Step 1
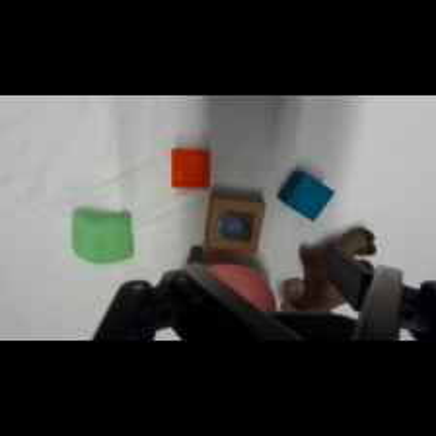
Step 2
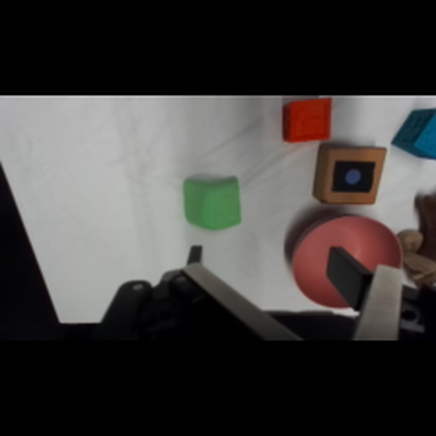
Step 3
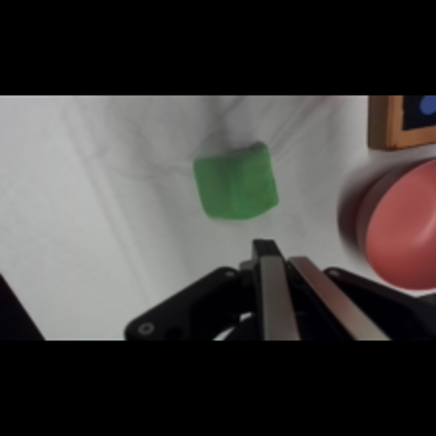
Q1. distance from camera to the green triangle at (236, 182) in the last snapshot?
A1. Roughly 10.8 inches.

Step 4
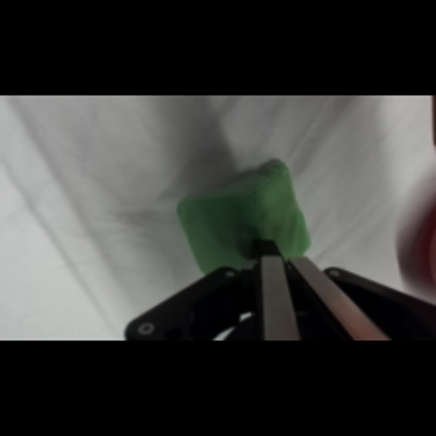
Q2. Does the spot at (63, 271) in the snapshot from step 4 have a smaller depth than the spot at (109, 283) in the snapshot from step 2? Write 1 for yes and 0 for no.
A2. 1

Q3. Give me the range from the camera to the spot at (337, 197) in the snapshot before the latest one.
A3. Roughly 13.1 inches.

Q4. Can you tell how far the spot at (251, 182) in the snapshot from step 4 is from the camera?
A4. Roughly 6.8 inches.

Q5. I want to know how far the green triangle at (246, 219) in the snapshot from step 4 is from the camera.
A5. Roughly 6.2 inches.

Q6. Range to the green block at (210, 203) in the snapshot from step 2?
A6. Roughly 15.2 inches.

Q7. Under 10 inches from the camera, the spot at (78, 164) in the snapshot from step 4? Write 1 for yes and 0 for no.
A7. 1

